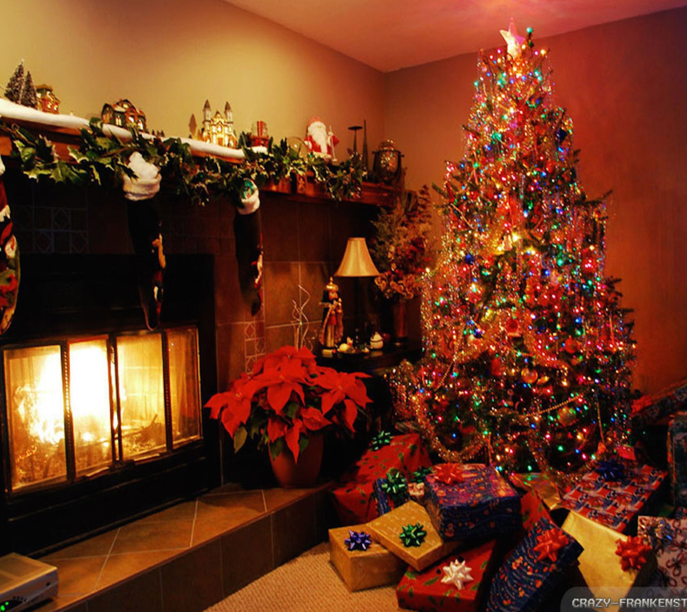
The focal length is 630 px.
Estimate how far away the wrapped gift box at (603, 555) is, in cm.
209.2
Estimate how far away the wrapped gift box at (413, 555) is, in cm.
237.7
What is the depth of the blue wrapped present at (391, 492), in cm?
266.4
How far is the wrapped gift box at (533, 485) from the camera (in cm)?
258.8
